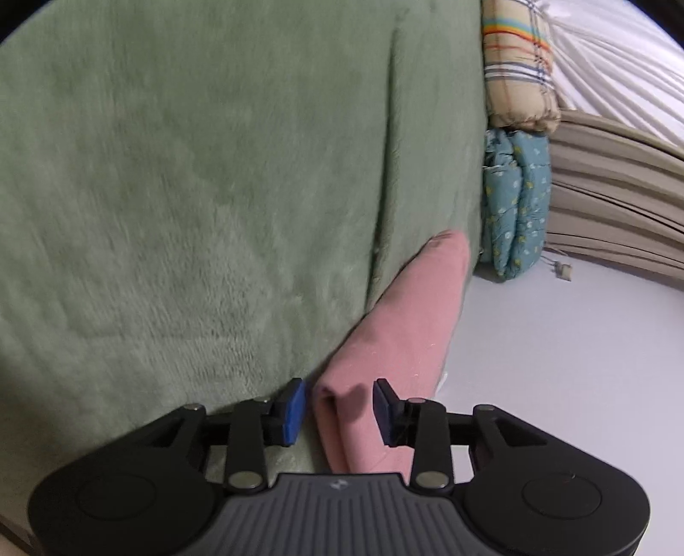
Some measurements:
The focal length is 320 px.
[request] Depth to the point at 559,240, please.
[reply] approximately 150.1 centimetres
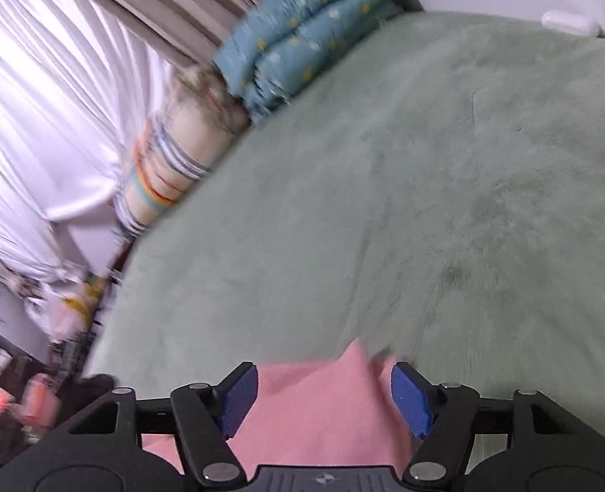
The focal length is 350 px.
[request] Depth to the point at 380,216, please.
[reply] approximately 33.5 centimetres
